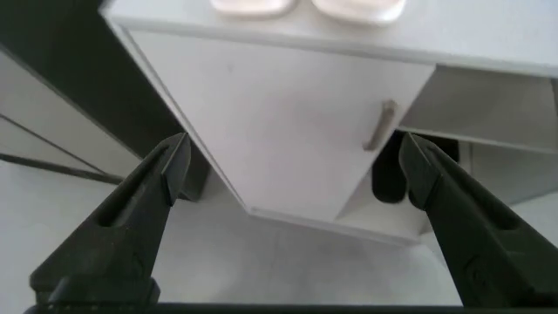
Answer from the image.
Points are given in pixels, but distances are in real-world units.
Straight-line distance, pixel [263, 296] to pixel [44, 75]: 76.0 cm.
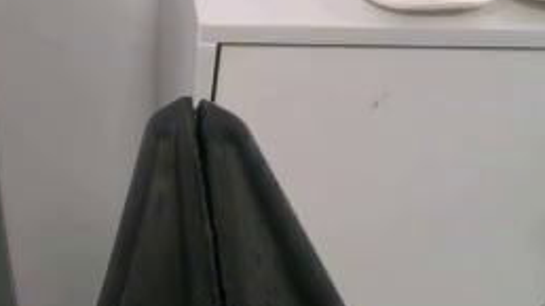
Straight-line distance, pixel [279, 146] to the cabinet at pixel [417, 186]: 8.4 cm.
